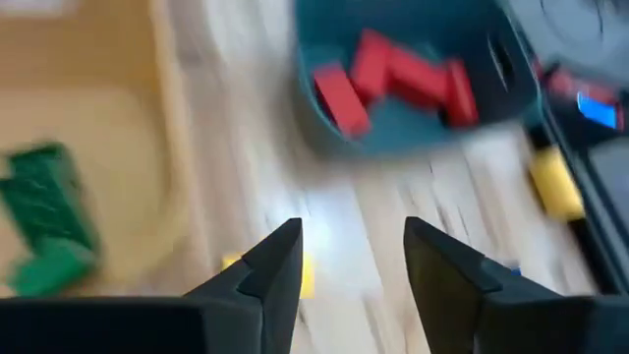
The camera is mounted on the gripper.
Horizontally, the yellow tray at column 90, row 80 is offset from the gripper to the left.
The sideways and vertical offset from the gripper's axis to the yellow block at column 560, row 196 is 23.2 cm to the right and 7.2 cm down.
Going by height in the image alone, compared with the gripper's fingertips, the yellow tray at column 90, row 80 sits higher.
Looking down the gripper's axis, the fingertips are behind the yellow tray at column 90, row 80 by 16.3 cm.
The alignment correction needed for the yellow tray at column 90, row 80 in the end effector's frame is 19.0 cm to the left and 4.2 cm up.
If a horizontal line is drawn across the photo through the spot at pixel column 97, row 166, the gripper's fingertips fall below it.
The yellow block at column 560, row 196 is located 31.4 cm from the end effector's fingertips.
